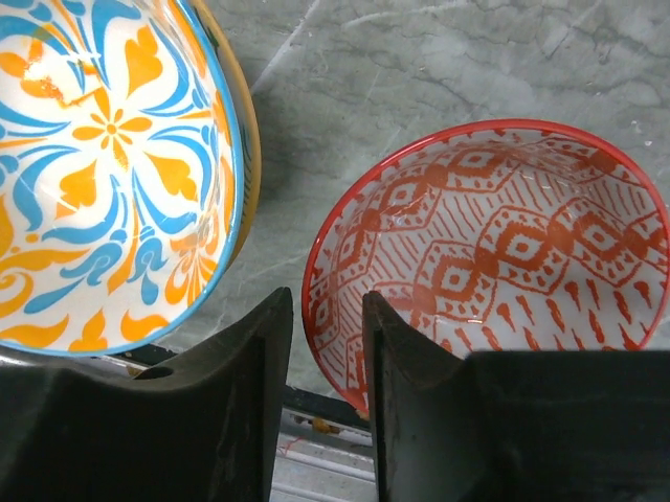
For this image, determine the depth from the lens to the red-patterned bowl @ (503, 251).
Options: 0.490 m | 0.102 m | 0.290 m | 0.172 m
0.172 m
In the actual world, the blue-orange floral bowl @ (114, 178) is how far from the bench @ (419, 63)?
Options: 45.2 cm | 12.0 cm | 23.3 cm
12.0 cm
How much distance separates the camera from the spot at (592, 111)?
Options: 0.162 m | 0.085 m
0.162 m
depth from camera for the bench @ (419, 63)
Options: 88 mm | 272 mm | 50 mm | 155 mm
155 mm
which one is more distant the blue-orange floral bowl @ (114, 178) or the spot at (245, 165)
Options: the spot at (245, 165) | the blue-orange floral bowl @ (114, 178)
the blue-orange floral bowl @ (114, 178)
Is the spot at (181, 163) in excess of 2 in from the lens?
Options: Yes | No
Yes
